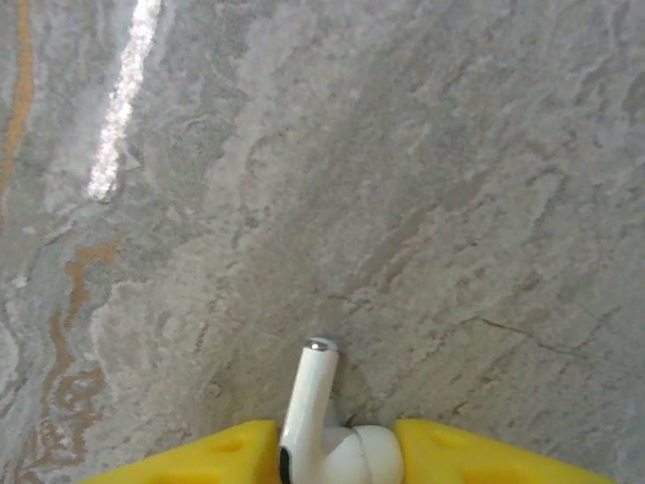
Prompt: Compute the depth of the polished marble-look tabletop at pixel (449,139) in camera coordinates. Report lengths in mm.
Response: 71 millimeters

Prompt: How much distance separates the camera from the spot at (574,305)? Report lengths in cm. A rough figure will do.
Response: 8 centimeters

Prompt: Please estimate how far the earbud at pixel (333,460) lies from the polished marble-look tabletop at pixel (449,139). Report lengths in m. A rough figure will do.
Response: 0.06 meters

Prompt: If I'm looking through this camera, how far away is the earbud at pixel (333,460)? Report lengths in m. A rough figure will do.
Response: 0.08 meters

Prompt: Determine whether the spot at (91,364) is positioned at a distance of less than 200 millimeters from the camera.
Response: Yes

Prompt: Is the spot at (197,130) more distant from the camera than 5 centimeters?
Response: Yes

